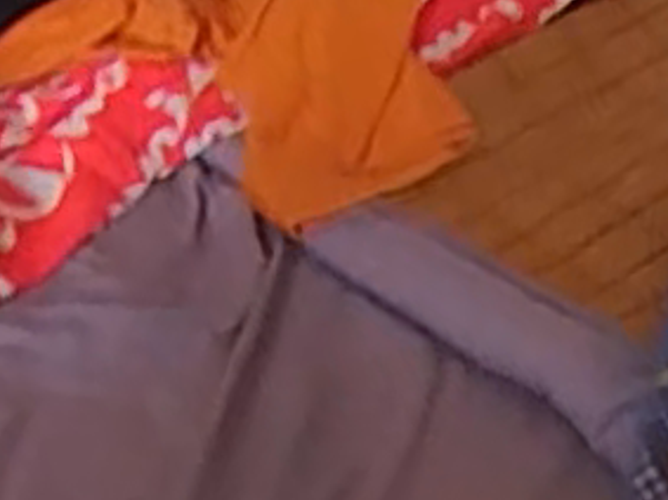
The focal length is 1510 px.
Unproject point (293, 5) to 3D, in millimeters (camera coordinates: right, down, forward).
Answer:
(-26, -158, 976)

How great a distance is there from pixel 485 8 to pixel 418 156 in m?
0.143

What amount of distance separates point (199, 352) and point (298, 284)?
6.8cm

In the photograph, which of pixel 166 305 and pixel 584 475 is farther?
pixel 166 305

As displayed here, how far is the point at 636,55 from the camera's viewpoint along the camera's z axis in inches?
40.22

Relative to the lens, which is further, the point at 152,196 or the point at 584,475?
the point at 152,196

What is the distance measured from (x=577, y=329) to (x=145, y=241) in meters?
0.281

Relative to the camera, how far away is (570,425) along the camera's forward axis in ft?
2.473

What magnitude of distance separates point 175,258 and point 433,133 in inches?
7.14

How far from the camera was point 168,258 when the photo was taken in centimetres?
90.0

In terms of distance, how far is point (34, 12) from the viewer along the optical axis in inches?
41.10

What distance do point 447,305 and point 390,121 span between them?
0.190 meters

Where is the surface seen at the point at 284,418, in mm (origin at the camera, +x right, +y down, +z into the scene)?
(-28, 94, 839)

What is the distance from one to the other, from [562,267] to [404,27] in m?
0.219

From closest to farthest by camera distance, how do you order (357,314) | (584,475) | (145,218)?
(584,475) → (357,314) → (145,218)

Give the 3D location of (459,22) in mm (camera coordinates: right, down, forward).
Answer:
(84, -153, 1012)

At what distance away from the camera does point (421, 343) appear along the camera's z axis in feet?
2.688

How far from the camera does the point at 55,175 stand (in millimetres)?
928

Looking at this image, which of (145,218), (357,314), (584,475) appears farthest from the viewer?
(145,218)

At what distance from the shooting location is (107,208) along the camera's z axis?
3.054ft

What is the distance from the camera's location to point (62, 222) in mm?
921

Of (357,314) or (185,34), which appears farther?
(185,34)

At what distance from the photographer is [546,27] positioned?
1.020m
